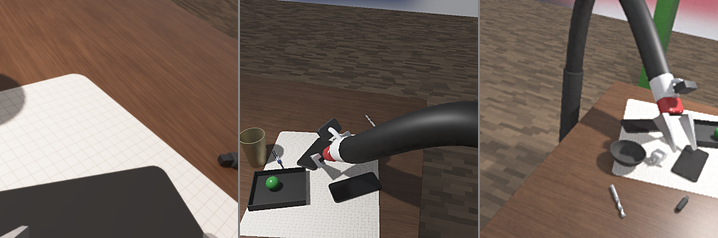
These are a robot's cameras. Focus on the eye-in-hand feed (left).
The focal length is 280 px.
Operator: How far is the phone located at x=84, y=209 from where the picture was taken?
[A] 35.9 centimetres
[B] 19.0 centimetres
Robot: B
Operator: What's the camera's distance to the spot at pixel x=198, y=44?
[A] 51.9 centimetres
[B] 160.6 centimetres
[C] 91.3 centimetres
[D] 29.5 centimetres
Robot: A
Operator: How far is the phone located at x=84, y=209 located from the spot at pixel x=198, y=44?
[A] 41.9 centimetres
[B] 10.6 centimetres
[C] 21.1 centimetres
[D] 5.3 centimetres
Robot: A
Operator: When you look at this photo, can you tell me which of the two, the spot at pixel x=176, y=110 or the spot at pixel x=170, y=222, is positioned farther away from the camera that took it?
[A] the spot at pixel x=170, y=222
[B] the spot at pixel x=176, y=110
Robot: B
